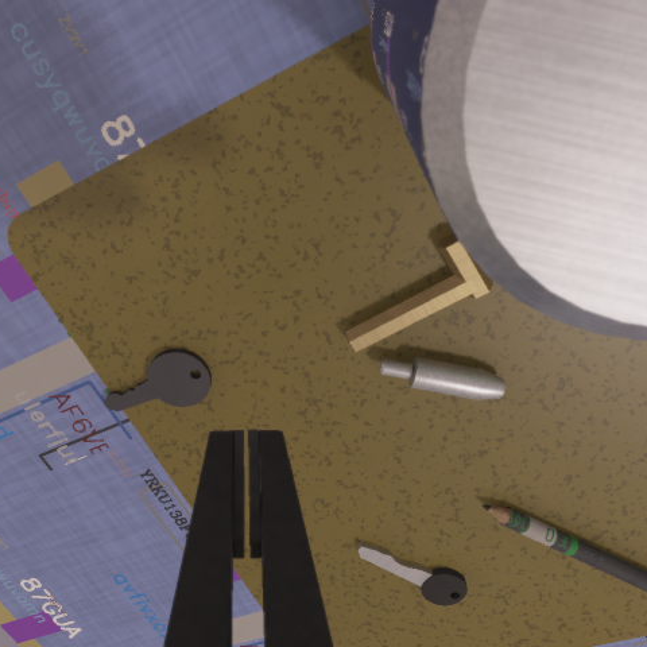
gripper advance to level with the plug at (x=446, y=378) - 2 inches.
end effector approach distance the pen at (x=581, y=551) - 2 inches.
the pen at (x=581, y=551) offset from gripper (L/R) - 5 inches right.
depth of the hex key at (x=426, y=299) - 8 inches.
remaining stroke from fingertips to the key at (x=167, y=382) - 3 inches.
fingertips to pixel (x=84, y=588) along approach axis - 3 inches.
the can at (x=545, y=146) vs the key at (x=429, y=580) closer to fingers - The can.
